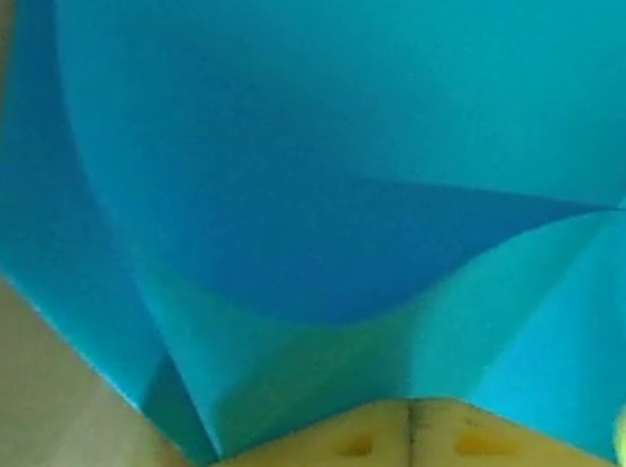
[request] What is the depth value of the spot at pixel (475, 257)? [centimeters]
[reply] I'd say 9.4 centimeters.
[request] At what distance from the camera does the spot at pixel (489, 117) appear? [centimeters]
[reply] About 8.6 centimeters.
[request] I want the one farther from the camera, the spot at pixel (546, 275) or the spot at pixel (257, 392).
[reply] The more distant is the spot at pixel (546, 275).
